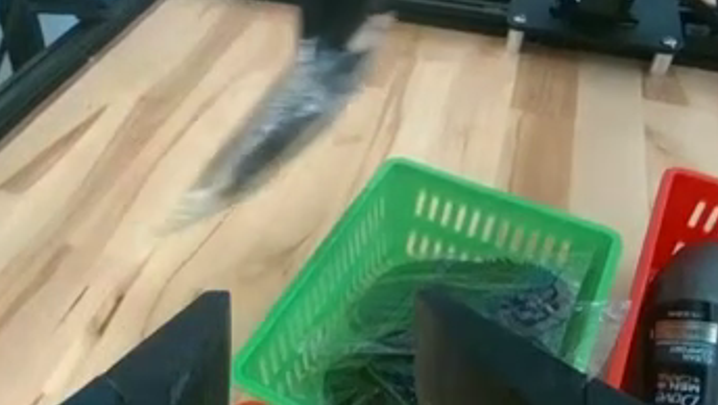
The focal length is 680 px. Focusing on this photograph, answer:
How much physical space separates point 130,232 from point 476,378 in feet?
1.06

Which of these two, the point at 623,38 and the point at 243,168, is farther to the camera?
the point at 623,38

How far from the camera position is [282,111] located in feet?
0.78

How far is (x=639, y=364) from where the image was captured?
311 millimetres

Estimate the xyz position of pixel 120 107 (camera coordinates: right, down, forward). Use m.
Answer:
(-0.170, -0.068, 0.463)

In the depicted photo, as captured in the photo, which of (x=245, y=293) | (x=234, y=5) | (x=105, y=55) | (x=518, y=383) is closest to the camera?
(x=518, y=383)

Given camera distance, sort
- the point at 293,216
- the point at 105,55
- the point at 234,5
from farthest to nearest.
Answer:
1. the point at 234,5
2. the point at 105,55
3. the point at 293,216

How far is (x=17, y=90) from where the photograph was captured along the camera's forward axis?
444mm

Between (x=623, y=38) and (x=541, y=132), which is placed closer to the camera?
(x=541, y=132)

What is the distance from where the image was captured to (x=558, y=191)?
1.400ft

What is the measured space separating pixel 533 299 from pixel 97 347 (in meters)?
0.20

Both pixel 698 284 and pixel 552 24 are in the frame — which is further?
pixel 552 24

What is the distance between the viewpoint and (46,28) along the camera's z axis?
1.770 feet

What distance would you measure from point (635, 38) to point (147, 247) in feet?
1.28

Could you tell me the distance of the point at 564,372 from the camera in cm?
8.0

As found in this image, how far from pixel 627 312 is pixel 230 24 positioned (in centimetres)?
40.4

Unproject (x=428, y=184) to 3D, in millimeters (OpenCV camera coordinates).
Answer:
(33, -9, 342)

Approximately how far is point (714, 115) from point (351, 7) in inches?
14.57

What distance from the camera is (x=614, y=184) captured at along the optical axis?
17.15 inches

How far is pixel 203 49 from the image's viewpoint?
531 mm

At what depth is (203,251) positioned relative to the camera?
1.199 feet

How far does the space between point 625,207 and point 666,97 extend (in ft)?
0.45

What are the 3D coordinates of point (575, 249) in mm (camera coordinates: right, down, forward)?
(96, 21, 320)
